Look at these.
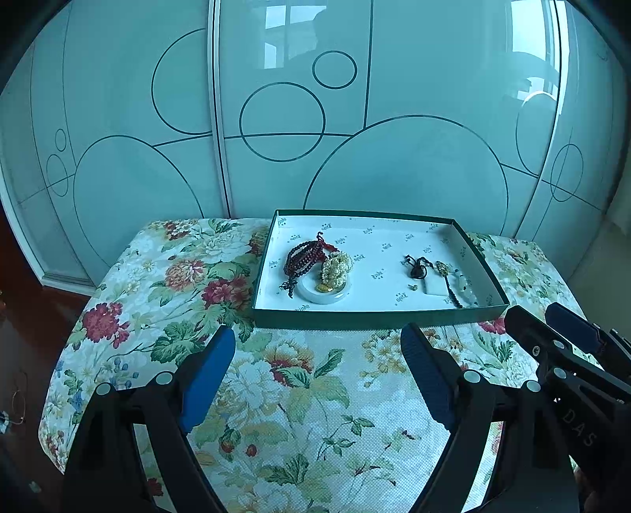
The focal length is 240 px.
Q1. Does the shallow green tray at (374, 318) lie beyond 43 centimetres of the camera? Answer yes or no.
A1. No.

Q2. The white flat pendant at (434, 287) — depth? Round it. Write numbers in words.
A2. Thirty-one centimetres.

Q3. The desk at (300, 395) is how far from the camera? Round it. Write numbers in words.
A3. Twenty-one centimetres.

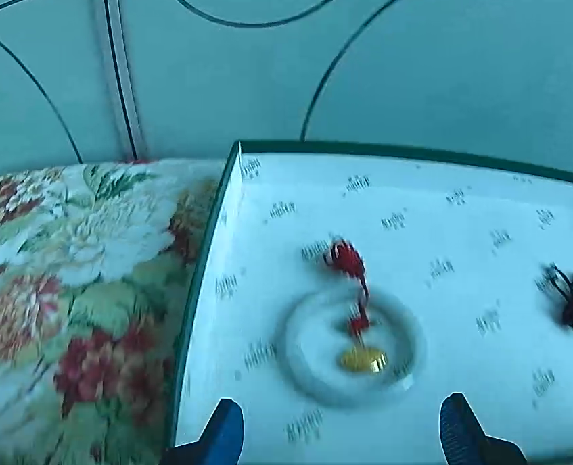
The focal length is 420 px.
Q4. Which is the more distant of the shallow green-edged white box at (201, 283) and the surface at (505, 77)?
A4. The surface at (505, 77).

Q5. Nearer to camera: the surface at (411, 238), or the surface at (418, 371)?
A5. The surface at (418, 371).

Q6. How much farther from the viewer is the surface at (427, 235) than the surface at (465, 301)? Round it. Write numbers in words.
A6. Four centimetres.

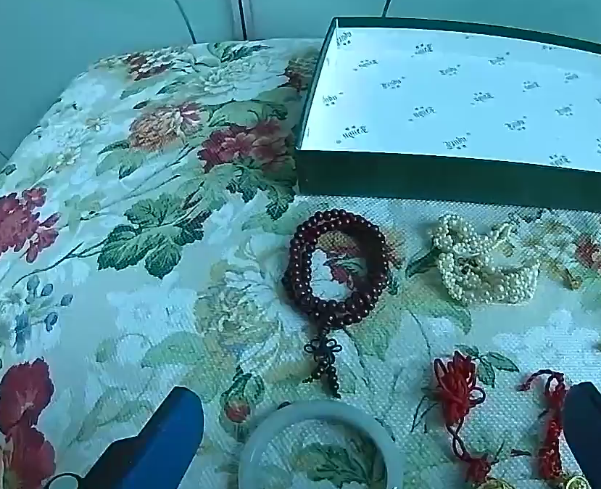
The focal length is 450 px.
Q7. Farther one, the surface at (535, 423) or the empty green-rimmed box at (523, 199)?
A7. The empty green-rimmed box at (523, 199).

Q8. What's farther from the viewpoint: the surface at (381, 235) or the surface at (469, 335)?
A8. The surface at (381, 235).

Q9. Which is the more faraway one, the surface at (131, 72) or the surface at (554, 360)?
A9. The surface at (131, 72).

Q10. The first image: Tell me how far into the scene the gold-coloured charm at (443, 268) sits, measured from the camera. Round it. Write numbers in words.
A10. Thirty-four centimetres.

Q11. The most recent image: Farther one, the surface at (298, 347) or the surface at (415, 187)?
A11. The surface at (415, 187).

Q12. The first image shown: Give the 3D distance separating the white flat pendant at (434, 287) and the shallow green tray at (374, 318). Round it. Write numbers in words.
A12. Thirteen centimetres.

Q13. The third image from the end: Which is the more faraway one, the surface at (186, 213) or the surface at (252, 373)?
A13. The surface at (186, 213).

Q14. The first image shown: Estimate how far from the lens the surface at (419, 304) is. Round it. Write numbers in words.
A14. Twenty-nine centimetres.

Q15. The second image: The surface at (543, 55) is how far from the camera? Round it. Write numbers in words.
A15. Twenty-seven centimetres.

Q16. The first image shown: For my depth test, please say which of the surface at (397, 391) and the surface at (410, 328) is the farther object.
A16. The surface at (397, 391).

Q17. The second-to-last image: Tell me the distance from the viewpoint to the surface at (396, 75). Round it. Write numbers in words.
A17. Thirty centimetres.

